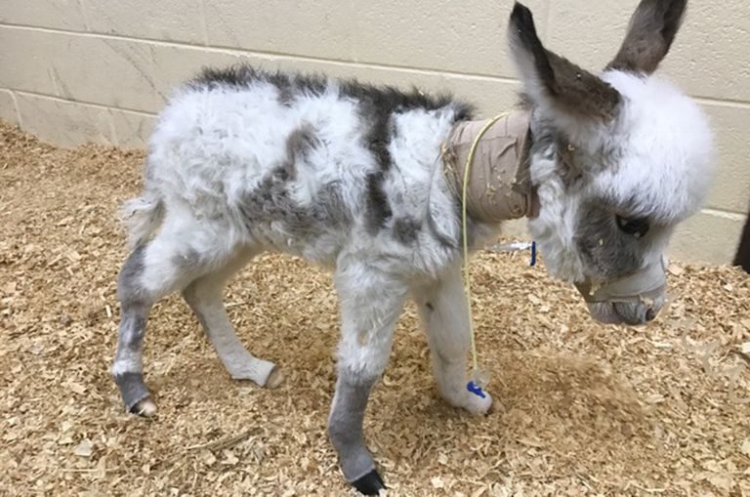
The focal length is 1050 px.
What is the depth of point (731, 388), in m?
1.885
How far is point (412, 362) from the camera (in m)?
1.935
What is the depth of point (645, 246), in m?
1.386
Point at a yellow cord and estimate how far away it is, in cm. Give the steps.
Location: (467, 237)
Edges: (475, 380), (492, 118)
Size in the image = √((492 − 475)² + (380 − 118)²) = 263 px
Physical size ≈ 35.0 cm
Depth = focal length × physical size / size in the image = 1050 × 35.0 / 263 = 139.7 cm
